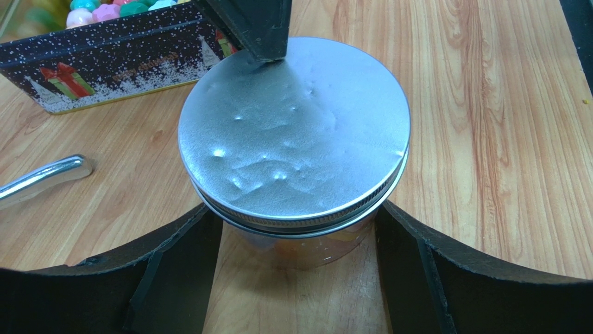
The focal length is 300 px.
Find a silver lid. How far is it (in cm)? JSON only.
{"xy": [295, 123], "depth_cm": 10.1}
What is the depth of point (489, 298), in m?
0.057
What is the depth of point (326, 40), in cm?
12.1
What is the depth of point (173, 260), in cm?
8.8
